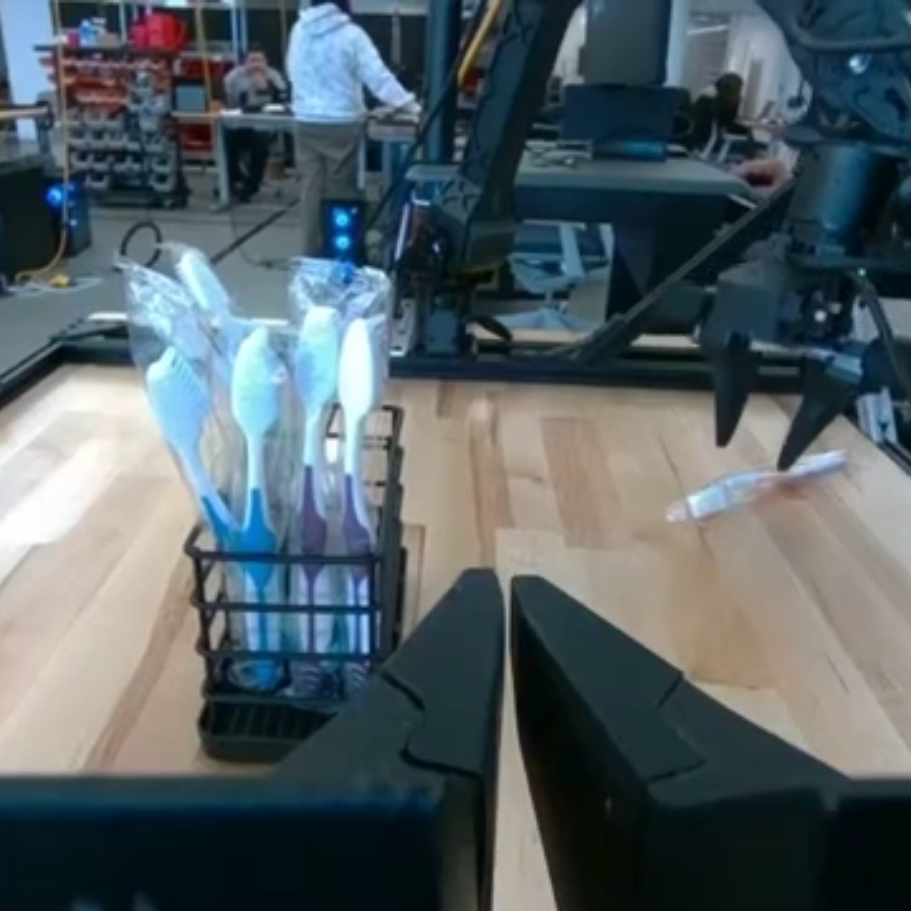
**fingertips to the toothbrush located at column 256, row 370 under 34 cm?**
yep

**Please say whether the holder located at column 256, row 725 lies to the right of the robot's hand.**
nope

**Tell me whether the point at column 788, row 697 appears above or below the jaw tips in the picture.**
below

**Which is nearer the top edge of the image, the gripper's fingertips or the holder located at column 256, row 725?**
the gripper's fingertips

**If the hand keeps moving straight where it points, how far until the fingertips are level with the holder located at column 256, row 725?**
approximately 18.4 cm

